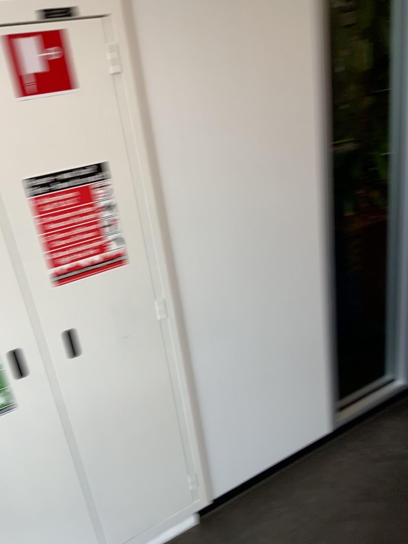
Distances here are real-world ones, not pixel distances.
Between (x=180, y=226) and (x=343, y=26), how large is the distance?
4.13ft

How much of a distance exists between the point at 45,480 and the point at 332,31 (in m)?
2.00

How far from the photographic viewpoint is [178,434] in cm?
165

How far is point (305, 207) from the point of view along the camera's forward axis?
1.65 meters

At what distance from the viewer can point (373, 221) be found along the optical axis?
2.31m

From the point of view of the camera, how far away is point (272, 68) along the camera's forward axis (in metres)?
1.44

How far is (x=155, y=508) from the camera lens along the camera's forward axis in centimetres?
168

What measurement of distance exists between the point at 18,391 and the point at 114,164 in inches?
25.7

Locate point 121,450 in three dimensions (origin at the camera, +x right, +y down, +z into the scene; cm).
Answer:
(-26, 56, 153)

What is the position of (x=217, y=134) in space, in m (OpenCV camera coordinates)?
(0.04, -0.40, 1.41)

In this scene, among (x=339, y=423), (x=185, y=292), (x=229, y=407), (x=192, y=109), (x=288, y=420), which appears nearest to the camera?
(x=192, y=109)

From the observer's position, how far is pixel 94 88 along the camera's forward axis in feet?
3.88

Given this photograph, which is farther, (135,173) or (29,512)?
(29,512)

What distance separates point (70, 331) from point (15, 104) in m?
0.59

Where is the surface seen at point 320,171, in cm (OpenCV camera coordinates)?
(40, -34, 166)

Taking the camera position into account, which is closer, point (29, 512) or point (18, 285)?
point (18, 285)

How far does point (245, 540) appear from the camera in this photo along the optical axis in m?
1.73

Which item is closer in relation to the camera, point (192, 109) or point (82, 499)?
point (192, 109)

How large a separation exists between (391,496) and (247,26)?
5.51 feet

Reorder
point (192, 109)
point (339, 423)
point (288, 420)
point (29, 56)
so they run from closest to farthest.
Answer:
point (29, 56) < point (192, 109) < point (288, 420) < point (339, 423)

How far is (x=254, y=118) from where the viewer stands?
1454mm

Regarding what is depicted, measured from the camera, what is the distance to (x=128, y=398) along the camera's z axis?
58.7 inches

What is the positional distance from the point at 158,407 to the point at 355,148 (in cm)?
155
